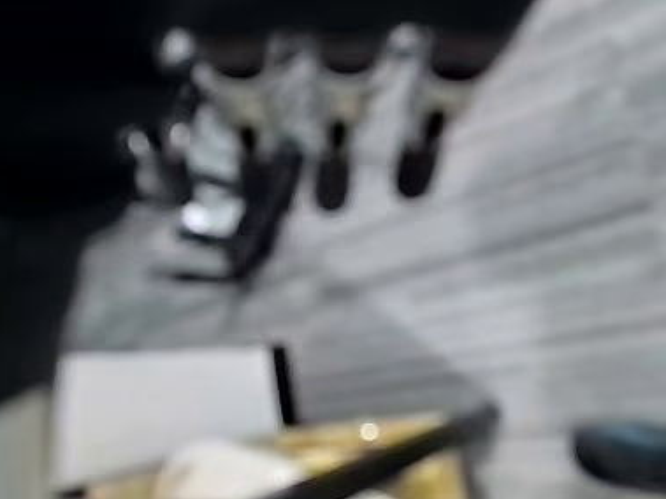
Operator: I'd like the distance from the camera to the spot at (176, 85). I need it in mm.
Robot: 93 millimetres
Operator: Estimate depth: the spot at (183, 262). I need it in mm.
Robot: 1050 millimetres
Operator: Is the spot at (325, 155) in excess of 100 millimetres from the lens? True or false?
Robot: true
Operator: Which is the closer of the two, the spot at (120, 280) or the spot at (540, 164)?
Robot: the spot at (540, 164)
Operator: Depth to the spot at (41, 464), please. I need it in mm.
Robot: 118 millimetres
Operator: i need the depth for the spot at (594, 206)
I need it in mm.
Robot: 669 millimetres
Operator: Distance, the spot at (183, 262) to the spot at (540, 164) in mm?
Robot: 650 millimetres
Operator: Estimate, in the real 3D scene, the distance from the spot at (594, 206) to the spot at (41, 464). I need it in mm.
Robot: 669 millimetres
